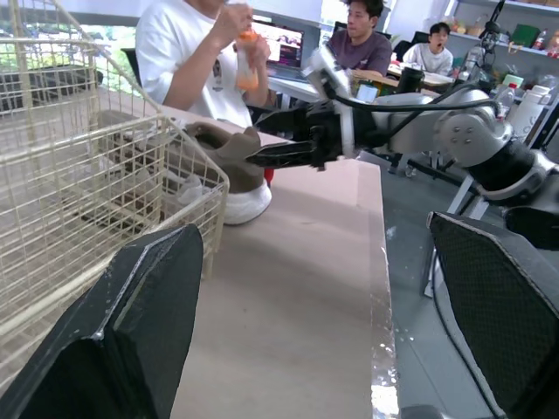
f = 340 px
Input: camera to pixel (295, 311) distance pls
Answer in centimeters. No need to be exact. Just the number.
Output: 31
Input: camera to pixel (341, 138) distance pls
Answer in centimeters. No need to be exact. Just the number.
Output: 35
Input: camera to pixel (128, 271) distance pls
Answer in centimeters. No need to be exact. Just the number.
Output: 7
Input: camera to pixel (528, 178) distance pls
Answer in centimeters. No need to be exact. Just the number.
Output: 33
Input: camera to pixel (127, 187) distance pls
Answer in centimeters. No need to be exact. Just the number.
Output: 34
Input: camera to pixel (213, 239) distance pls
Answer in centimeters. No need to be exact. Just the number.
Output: 32
